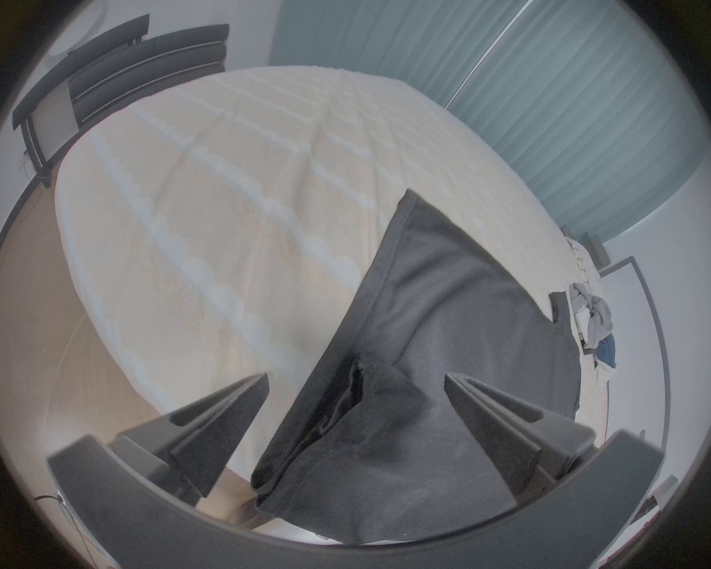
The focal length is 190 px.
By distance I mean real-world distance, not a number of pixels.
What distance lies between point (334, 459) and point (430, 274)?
160 mm

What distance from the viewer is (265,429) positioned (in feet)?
0.289

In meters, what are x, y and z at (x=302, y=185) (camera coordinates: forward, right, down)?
(0.162, -0.048, -0.091)

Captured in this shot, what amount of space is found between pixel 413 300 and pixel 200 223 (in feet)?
0.574

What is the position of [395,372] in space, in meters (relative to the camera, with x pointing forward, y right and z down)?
(0.122, 0.028, 0.059)

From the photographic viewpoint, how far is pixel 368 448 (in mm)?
95

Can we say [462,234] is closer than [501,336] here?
No

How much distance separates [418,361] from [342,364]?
58 millimetres

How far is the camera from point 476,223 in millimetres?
263

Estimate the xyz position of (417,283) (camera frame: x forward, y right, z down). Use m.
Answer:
(0.160, 0.054, -0.001)

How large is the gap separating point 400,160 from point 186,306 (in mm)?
301

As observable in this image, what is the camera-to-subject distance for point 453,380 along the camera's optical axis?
83mm

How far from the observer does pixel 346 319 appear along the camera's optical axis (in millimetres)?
131

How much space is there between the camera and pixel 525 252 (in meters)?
0.322

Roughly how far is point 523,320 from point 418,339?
20.1 cm

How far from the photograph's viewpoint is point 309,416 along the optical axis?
0.308 ft

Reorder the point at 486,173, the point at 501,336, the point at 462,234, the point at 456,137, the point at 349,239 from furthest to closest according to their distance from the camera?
the point at 456,137 → the point at 486,173 → the point at 462,234 → the point at 501,336 → the point at 349,239

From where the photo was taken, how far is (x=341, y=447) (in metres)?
0.091

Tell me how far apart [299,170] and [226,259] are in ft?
0.371

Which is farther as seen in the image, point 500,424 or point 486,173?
point 486,173

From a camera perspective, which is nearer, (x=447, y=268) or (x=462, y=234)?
(x=447, y=268)

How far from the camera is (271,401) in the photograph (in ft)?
0.312

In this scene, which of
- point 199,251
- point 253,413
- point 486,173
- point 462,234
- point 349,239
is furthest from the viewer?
point 486,173
